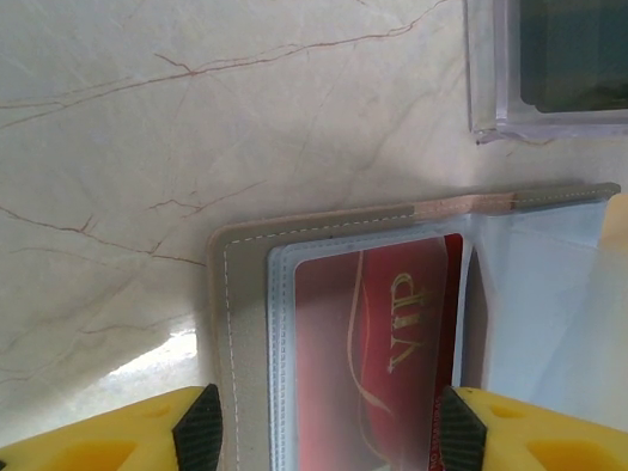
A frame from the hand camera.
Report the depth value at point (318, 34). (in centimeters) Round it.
11
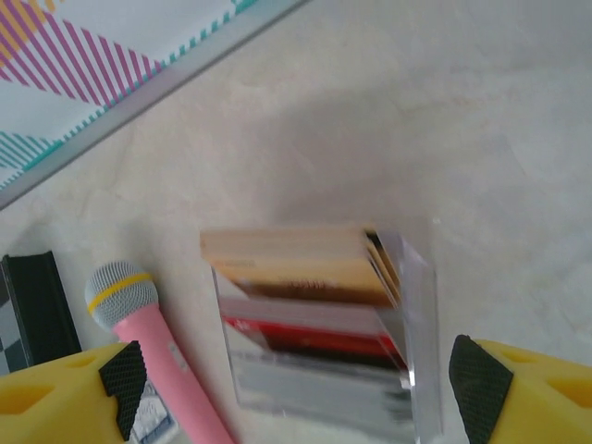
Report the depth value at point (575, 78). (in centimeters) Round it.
16
